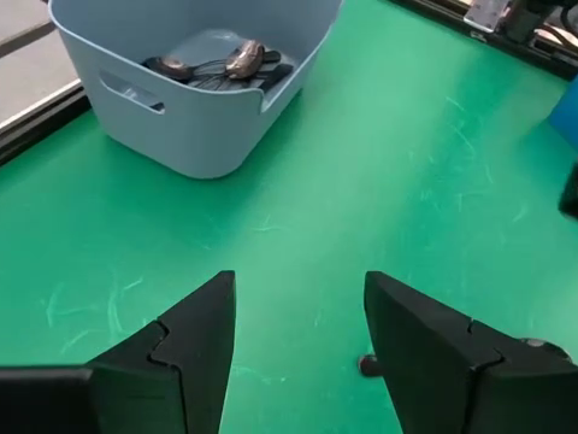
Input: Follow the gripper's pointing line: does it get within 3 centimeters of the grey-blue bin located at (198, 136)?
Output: no
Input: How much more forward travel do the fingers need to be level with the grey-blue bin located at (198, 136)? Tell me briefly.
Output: Still 21.6 centimeters.
